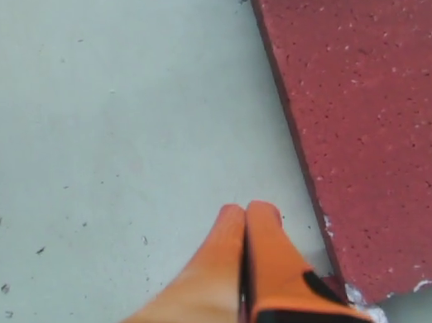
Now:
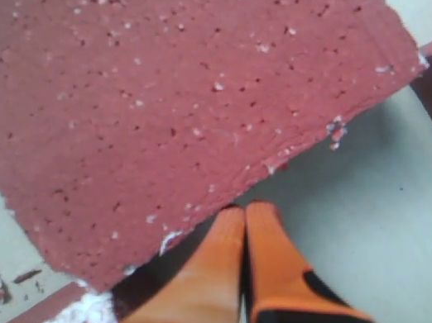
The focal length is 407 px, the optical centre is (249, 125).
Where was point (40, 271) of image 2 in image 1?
hidden
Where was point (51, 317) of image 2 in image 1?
hidden
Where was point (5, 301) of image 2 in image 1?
hidden
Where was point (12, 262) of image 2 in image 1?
hidden
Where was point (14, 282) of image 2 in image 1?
hidden
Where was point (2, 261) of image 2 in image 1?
hidden
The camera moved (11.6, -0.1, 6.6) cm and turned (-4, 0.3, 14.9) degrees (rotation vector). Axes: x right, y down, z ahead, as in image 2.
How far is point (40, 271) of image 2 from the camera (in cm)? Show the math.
Same point in image 1: hidden, so can't triangulate
Depth ≈ 16.6 cm
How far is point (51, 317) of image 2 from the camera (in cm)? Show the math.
Same point in image 1: hidden, so can't triangulate
Depth ≈ 12.3 cm
